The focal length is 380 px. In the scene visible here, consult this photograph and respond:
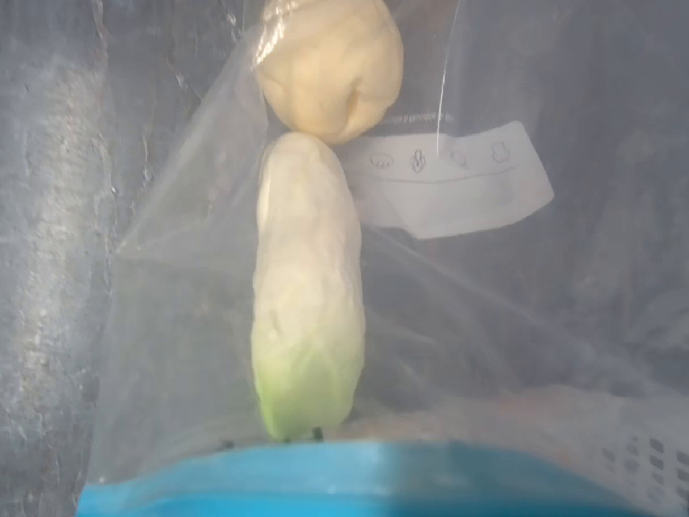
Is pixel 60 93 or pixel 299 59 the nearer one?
pixel 299 59

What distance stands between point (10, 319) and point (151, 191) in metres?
0.099

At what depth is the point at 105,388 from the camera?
223 millimetres

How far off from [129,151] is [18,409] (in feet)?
0.488

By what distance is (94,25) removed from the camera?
0.201 metres

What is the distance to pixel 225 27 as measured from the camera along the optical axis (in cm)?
21.5

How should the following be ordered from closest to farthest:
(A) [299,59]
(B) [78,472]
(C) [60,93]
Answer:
(A) [299,59] < (C) [60,93] < (B) [78,472]

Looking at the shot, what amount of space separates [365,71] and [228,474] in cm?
16.0

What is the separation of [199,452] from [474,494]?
0.681 feet

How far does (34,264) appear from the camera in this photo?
0.681 ft

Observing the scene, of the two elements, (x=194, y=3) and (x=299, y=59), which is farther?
(x=194, y=3)

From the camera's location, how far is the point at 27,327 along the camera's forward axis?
0.210 metres

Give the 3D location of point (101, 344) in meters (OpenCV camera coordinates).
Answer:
(-0.140, 0.046, 0.220)

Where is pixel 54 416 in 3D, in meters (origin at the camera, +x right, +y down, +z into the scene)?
(-0.165, 0.084, 0.218)

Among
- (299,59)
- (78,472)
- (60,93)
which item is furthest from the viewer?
(78,472)

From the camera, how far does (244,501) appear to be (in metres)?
0.078

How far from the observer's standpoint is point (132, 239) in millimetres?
217

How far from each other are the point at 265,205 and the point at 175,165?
8.3 centimetres

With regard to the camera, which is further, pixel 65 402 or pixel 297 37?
pixel 65 402

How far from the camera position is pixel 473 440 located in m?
0.269

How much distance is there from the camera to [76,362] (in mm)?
218

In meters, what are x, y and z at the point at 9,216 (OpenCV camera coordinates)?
(-0.179, -0.021, 0.203)

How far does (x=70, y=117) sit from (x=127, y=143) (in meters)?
0.030
